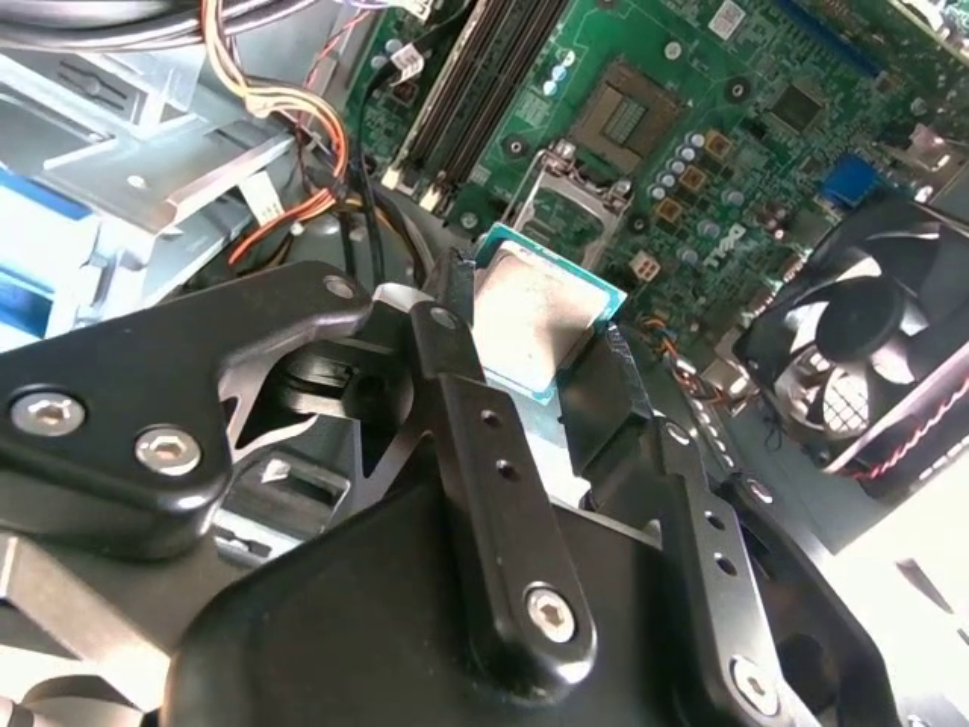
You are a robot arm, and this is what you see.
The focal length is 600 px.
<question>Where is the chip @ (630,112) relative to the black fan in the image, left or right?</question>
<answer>Left</answer>
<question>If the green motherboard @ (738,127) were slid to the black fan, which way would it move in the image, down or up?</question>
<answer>Down</answer>
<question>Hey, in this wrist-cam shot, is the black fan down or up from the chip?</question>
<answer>Down</answer>
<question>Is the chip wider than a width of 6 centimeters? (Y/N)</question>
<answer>N</answer>
